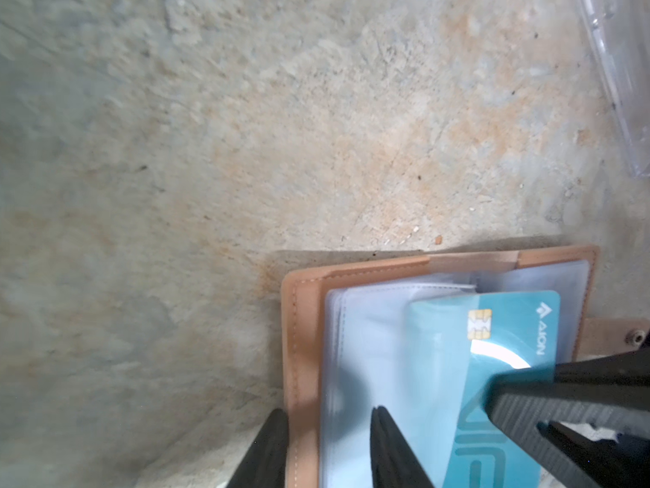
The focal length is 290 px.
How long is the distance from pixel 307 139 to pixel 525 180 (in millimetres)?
98

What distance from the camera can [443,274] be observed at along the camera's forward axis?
0.112 meters

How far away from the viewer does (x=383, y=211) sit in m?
0.101

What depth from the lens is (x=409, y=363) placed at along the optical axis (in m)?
0.106

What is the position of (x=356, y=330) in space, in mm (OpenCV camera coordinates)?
(11, 28, 98)

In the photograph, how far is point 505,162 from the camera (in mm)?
118

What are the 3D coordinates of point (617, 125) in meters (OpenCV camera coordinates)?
(0.142, -0.053, 0.139)

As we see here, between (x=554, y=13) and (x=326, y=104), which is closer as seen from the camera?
(x=326, y=104)

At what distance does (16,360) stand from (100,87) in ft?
0.217

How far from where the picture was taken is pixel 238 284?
0.087m

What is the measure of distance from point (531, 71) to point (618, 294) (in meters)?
0.142

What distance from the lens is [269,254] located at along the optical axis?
8.9 centimetres

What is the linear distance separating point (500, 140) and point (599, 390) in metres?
0.095

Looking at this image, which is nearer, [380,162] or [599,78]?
[380,162]

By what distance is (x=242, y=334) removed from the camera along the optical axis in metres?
0.090

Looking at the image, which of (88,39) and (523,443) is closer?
(88,39)

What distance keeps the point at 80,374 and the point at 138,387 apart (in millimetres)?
15

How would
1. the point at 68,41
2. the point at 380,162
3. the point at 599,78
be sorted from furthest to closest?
the point at 599,78, the point at 380,162, the point at 68,41

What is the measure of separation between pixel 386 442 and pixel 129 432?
75 mm

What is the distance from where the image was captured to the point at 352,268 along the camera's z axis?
0.322 ft

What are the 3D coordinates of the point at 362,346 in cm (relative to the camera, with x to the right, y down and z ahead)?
(1.3, 3.4, 10.0)

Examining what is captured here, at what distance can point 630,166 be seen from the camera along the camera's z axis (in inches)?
5.87

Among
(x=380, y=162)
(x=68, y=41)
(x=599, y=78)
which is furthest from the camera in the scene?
(x=599, y=78)
